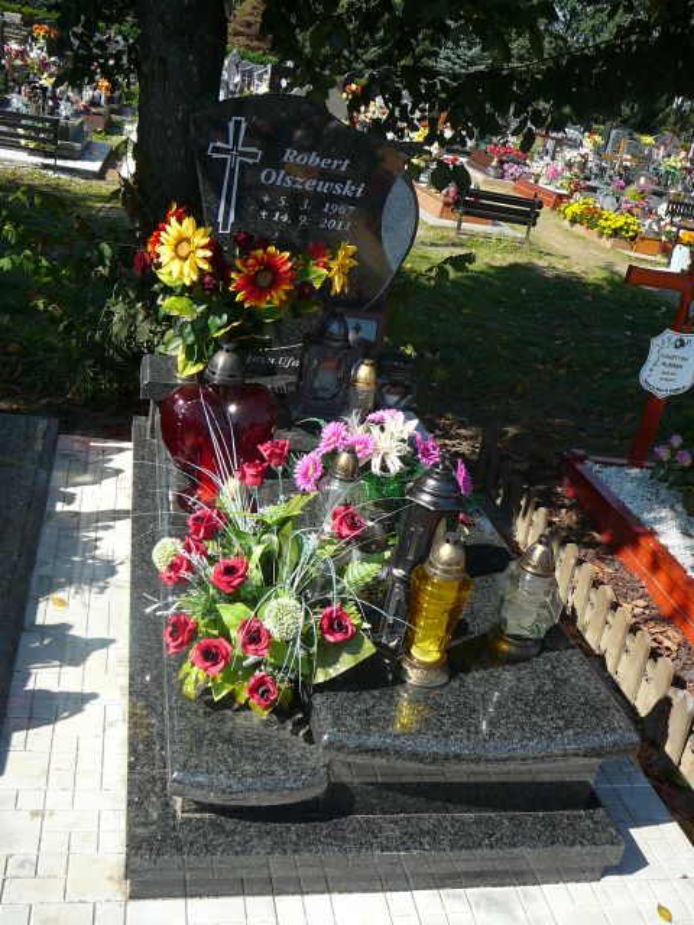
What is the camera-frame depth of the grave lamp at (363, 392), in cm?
319.4
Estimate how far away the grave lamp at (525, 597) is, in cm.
202.2
